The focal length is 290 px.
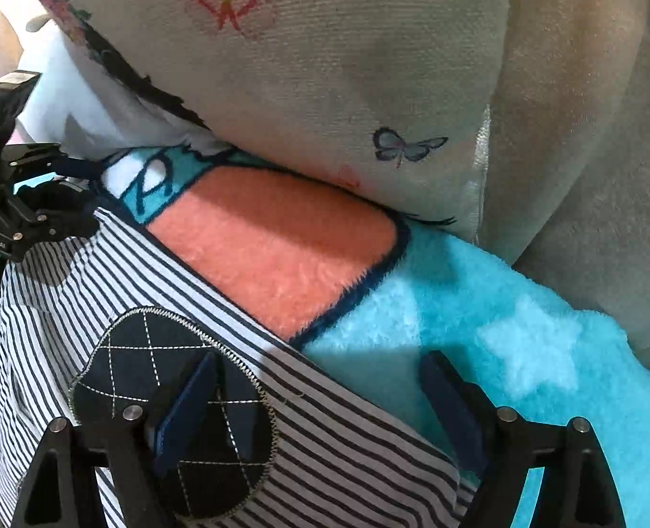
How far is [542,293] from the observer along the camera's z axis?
0.369 feet

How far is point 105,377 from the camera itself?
0.112m

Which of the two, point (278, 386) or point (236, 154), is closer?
point (278, 386)

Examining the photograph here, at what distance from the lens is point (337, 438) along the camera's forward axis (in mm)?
97

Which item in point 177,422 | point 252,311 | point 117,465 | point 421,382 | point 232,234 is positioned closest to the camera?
point 117,465

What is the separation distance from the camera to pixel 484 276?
0.393 ft

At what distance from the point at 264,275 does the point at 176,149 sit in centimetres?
14.9

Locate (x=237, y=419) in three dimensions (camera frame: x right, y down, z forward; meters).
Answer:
(-0.035, 0.063, 0.103)

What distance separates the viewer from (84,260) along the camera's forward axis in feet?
0.511

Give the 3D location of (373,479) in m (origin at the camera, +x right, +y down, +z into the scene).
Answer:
(0.019, 0.080, 0.087)

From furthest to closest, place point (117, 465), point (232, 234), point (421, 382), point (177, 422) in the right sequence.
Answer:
point (232, 234) → point (421, 382) → point (177, 422) → point (117, 465)

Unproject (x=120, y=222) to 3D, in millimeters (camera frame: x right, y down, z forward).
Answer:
(-142, -30, 168)

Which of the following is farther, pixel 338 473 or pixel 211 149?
pixel 211 149

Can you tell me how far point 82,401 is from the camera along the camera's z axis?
0.103m

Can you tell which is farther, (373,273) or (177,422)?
(373,273)

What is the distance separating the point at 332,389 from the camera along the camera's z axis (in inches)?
4.19

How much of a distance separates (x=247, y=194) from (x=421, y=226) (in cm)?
9.6

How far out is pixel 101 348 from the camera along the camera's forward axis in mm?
121

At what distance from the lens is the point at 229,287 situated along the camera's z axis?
0.132 metres

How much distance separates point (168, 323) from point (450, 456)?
5.42 inches

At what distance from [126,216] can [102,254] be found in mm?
32

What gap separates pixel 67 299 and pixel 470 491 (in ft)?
0.812

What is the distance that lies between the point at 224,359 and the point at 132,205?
13.9cm
